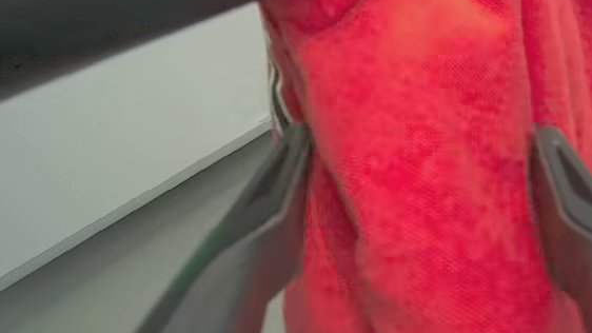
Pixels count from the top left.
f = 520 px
| distance camera to the red fabric near x=426, y=138 | 8.6 centimetres |
| farther object (point x=218, y=129 | point x=107, y=13) | Point x=218, y=129 |
| depth reading for point x=39, y=204 | 64.2 centimetres |
| point x=64, y=224 depth | 67.8 centimetres |
| viewer distance to point x=455, y=130 | 8.7 centimetres |
| depth of point x=405, y=34 | 8.7 centimetres |
| point x=406, y=178 camera distance | 8.7 centimetres |
